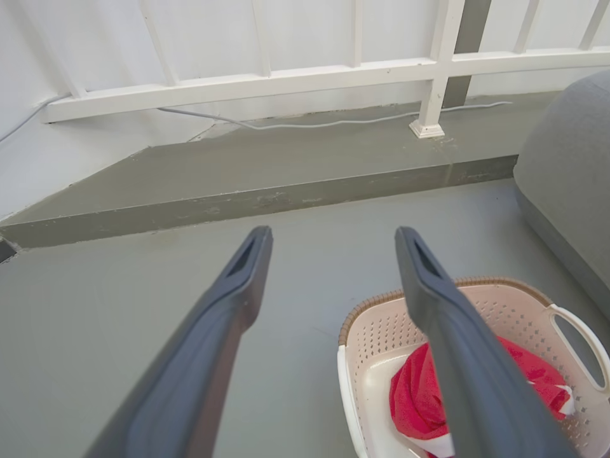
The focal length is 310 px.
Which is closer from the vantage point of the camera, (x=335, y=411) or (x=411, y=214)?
(x=335, y=411)

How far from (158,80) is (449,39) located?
69.7 centimetres

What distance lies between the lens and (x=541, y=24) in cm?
83.8

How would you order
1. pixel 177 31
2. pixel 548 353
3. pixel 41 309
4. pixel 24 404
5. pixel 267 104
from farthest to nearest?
pixel 267 104 → pixel 177 31 → pixel 41 309 → pixel 24 404 → pixel 548 353

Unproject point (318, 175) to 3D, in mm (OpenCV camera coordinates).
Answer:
(29, -123, 699)

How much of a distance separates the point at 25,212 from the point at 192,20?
0.587 metres

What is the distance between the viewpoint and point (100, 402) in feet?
1.577

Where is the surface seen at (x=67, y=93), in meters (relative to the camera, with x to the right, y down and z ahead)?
(-0.481, -0.274, 0.621)

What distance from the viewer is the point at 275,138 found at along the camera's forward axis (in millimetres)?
822

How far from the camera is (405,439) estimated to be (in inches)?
16.38

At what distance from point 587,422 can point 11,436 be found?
765 mm

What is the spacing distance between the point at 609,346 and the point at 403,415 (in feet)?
1.214

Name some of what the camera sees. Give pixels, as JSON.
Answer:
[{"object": "pale cable", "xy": [312, 126]}]

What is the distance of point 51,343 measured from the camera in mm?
550

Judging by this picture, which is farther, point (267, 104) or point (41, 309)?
point (267, 104)

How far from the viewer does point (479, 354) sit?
6.4 cm

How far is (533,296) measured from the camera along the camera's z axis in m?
0.392

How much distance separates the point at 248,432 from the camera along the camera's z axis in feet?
1.447
